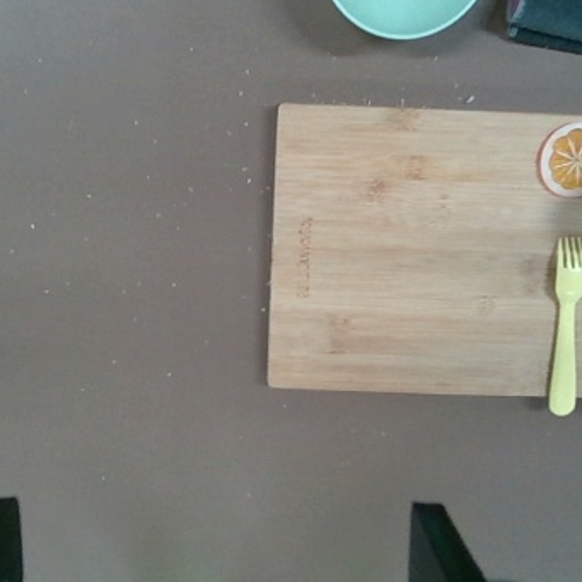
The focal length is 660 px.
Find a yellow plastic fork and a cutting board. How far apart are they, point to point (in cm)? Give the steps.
Yellow plastic fork: at (570, 284), depth ≈ 52.8 cm
Cutting board: at (419, 224), depth ≈ 52.7 cm
Offset in the image plane ≈ 13.2 cm
Depth offset = 52.8 − 52.7 = 0.1 cm
Distance = √(offset in the image plane² + depth offset²) = √(13.2² + 0.1²) = 13.2 cm
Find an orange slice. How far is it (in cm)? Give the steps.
Position in the image: (577, 151)
Edges: (576, 123), (576, 195)
Span in the image = 195 − 123 = 72 px
Physical span ≈ 5.5 cm
Depth = focal length × physical span ÷ span in the image = 660 × 5.5 ÷ 72 = 50.4 cm
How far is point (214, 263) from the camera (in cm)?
55.4
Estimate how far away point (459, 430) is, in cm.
59.6
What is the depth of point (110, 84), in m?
0.514
